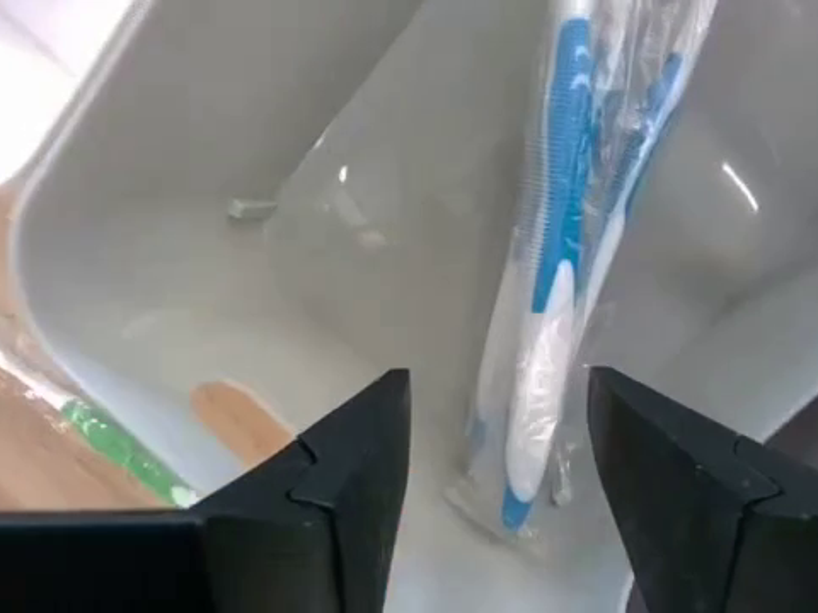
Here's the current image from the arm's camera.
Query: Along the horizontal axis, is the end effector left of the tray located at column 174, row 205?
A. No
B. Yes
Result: A.
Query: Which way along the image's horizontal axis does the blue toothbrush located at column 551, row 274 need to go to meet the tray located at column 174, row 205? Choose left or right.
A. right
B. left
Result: B.
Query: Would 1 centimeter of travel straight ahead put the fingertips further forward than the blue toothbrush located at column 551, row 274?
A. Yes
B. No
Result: B.
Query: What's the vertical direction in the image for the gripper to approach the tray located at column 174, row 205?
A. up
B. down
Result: A.
